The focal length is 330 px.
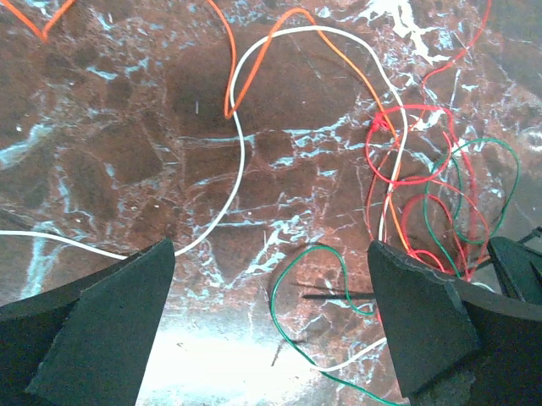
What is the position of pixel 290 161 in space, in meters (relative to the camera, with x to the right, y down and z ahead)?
(0.013, -0.029, 0.228)

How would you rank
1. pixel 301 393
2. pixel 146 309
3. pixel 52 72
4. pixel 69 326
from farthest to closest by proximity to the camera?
pixel 301 393 > pixel 52 72 > pixel 146 309 > pixel 69 326

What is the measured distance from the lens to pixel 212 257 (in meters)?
0.21

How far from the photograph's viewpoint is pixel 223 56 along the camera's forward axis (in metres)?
0.21

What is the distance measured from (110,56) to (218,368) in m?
0.20

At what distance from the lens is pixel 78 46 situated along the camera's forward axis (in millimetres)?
176

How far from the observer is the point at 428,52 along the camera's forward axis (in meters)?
0.28

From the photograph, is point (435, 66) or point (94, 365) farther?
point (435, 66)

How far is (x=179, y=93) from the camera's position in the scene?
0.20m

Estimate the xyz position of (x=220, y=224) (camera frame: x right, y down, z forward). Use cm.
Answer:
(-3.3, 1.3, 21.0)

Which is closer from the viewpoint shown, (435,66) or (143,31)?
(143,31)

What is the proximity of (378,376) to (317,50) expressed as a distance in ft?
0.83

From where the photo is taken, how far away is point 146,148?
191 mm

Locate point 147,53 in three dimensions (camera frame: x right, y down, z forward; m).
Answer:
(-0.072, -0.087, 0.190)

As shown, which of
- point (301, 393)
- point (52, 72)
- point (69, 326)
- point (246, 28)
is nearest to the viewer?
point (69, 326)

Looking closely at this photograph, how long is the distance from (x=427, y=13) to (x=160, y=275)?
291 mm

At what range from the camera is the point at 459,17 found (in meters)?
0.29

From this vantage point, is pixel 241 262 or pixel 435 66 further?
pixel 435 66

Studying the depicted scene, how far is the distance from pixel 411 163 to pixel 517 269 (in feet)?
0.40

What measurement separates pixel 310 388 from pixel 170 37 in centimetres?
25.2

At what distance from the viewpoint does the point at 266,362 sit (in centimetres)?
22.4

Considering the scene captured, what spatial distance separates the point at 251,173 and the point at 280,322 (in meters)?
0.10

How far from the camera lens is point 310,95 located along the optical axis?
9.13 inches
